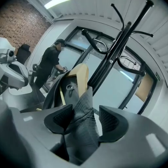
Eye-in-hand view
The distance from the camera to the spot at pixel (x=65, y=49) is 132 centimeters.
Between the spot at pixel (x=89, y=84) and the spot at pixel (x=117, y=76), the one that lies farther from the camera is the spot at pixel (x=117, y=76).
The depth offset of the spot at pixel (x=46, y=89) relative to the spot at pixel (x=97, y=91) is 39 centimeters.
From the lens, the spot at pixel (x=80, y=62) is about 124 centimeters away.
The spot at pixel (x=75, y=53) and the spot at pixel (x=80, y=62) sit about 33 centimeters from each other.
